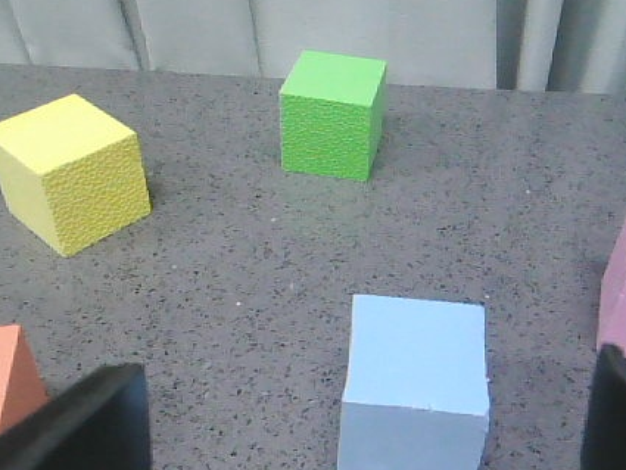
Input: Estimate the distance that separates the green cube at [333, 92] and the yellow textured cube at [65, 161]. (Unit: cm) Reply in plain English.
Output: Straight line: 16.7 cm.
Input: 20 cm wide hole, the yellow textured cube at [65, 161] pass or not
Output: yes
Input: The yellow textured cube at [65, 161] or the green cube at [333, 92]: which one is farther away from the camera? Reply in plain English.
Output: The green cube is further away.
